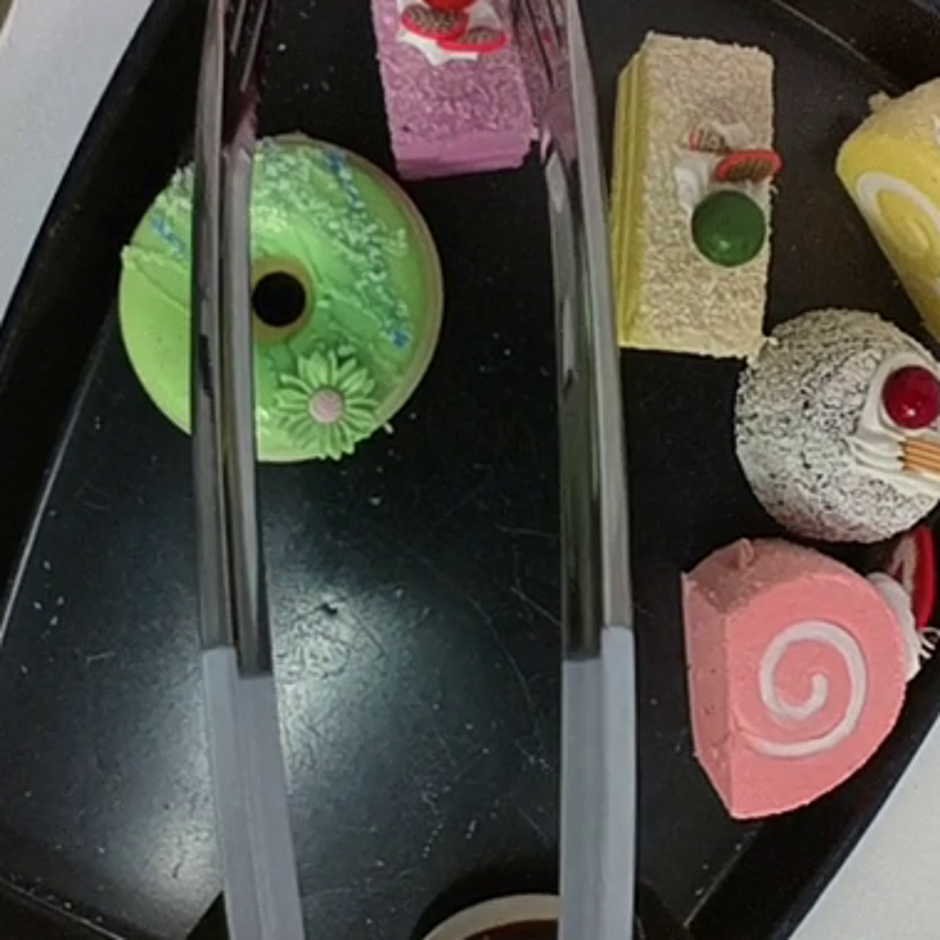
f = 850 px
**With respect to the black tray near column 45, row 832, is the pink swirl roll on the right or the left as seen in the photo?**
right

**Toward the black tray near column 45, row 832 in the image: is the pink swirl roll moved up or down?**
down

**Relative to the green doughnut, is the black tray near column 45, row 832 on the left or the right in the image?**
left

